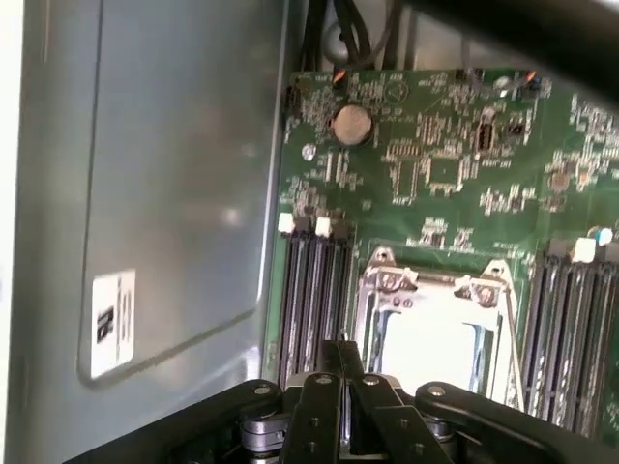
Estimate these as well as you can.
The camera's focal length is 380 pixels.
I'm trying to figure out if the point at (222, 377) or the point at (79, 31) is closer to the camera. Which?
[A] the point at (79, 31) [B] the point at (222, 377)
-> A
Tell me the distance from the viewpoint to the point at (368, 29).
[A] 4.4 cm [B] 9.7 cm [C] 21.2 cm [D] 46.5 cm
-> C
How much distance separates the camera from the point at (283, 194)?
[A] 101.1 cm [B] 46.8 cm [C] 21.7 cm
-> C
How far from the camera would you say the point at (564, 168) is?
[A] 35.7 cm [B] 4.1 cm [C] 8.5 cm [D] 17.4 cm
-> D
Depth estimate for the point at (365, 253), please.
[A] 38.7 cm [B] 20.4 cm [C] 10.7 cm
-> B
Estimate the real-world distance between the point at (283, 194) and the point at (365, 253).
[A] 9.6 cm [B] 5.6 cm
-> B
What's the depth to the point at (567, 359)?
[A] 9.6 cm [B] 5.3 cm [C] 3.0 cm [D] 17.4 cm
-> D
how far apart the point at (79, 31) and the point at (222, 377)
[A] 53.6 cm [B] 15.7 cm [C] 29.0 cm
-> B
